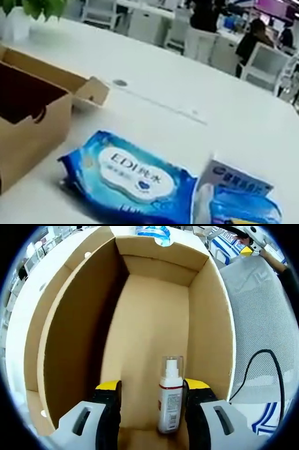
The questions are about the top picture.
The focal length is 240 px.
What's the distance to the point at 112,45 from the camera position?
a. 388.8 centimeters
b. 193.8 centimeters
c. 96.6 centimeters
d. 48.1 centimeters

c. 96.6 centimeters

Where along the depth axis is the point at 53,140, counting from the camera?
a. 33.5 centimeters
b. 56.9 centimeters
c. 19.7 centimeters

a. 33.5 centimeters

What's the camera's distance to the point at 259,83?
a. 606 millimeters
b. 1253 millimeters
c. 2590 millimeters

c. 2590 millimeters

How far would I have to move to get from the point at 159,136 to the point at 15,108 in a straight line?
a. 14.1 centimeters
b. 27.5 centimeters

b. 27.5 centimeters

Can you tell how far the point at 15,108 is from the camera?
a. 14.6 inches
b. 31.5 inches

a. 14.6 inches

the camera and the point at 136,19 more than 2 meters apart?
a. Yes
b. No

a. Yes

